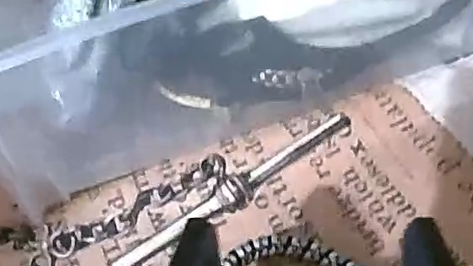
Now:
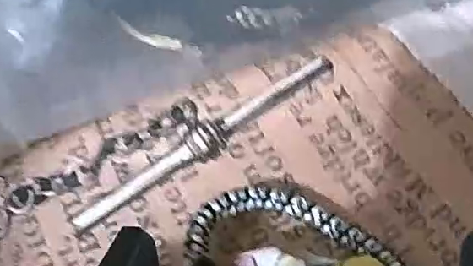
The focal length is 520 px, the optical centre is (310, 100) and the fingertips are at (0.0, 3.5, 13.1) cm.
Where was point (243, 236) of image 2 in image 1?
out of view
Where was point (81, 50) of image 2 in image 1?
[118, 110]
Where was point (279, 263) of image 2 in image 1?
out of view
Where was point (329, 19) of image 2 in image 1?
[348, 76]
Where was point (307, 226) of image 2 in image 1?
out of view
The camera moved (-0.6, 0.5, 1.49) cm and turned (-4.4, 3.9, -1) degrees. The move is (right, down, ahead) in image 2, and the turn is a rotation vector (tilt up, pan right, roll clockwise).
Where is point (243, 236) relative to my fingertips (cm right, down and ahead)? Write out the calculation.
Match in image 1: out of view, so can't triangulate
Depth by eye ~ 14.2 cm
Right of the camera = (x - centre x) * depth / focal length = (243 - 310) * 14.2 / 520 = -1.8 cm
Down from the camera = (y - centre y) * depth / focal length = (236 - 100) * 14.2 / 520 = 3.7 cm
From the fingertips = (right, down, depth) - fingertips = (-1.8, 3.7, 14.2) - (0.0, 3.5, 13.1) = (-1.8, 0.2, 1.1) cm
Is that point where the fingertips would close? maybe
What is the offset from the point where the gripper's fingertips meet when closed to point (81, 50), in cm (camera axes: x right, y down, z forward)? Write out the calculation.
Match in image 1: (118, 110)
Lens distortion: too large to triangulate
Depth by eye ~ 14.3 cm
Right of the camera ~ -6.8 cm
Down from the camera ~ -1.5 cm
From the fingertips = (right, down, depth) - fingertips = (-6.8, -1.5, 14.3) - (0.0, 3.5, 13.1) = (-6.8, -5.0, 1.2) cm
Is that point where the fingertips would close? no
